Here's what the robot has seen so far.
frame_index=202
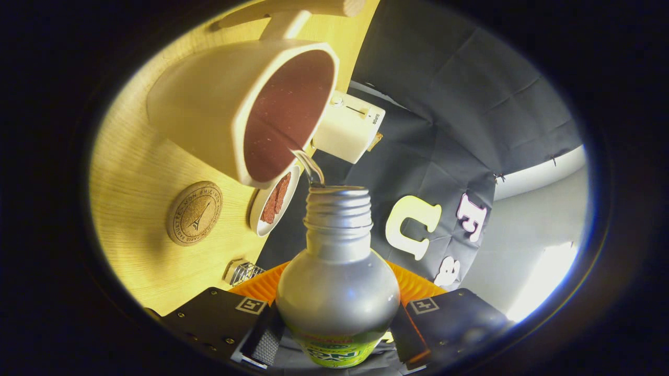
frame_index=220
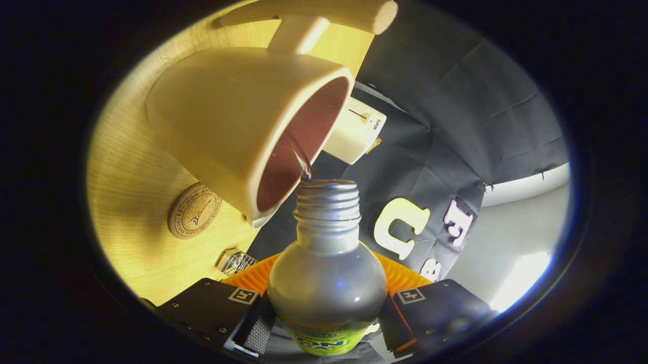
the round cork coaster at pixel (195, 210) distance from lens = 12.6 cm
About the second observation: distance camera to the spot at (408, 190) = 77.4 cm
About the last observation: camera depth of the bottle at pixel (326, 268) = 7.0 cm
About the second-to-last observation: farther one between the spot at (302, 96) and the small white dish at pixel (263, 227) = the small white dish at pixel (263, 227)
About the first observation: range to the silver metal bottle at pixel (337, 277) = 7.0 cm
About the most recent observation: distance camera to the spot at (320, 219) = 7.5 cm
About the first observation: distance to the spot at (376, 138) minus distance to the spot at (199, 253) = 28.3 cm
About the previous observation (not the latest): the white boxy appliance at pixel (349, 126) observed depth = 34.6 cm
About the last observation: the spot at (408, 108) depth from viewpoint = 83.4 cm
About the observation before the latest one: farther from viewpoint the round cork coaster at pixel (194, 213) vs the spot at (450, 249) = the spot at (450, 249)
